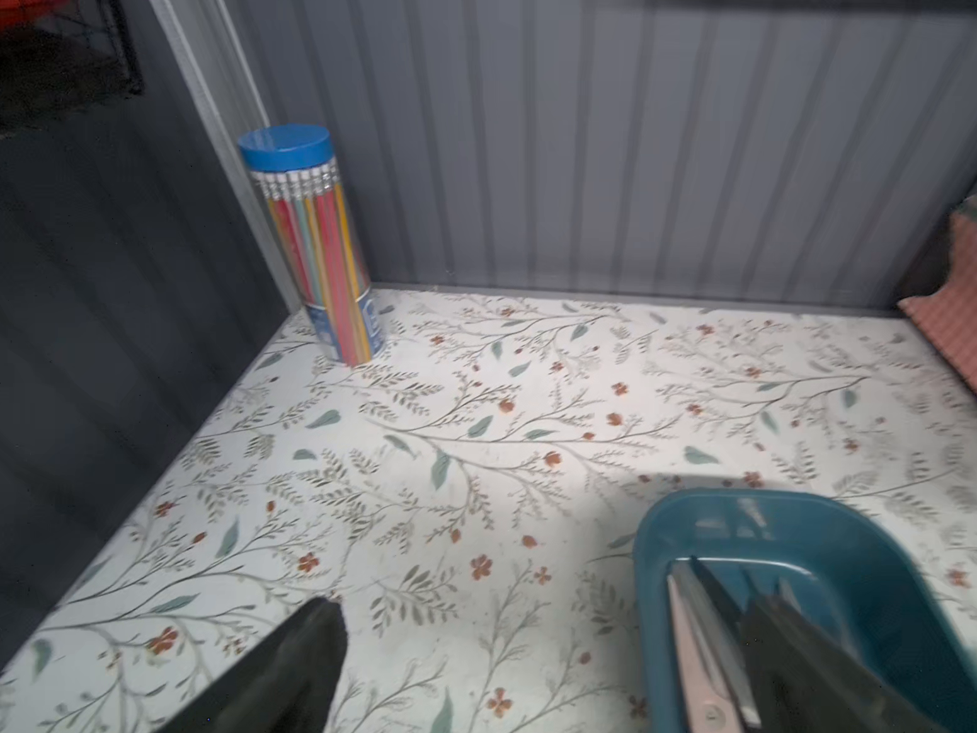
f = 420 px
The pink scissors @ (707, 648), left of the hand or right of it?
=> Relative to my fingers, the pink scissors @ (707, 648) is on my right.
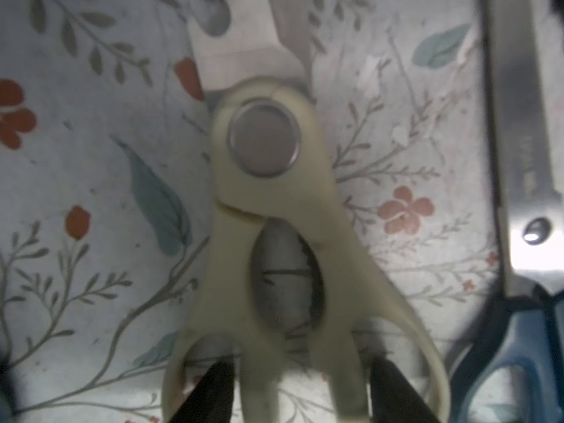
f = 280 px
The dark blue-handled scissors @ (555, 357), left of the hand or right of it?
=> Relative to my fingers, the dark blue-handled scissors @ (555, 357) is on my right.
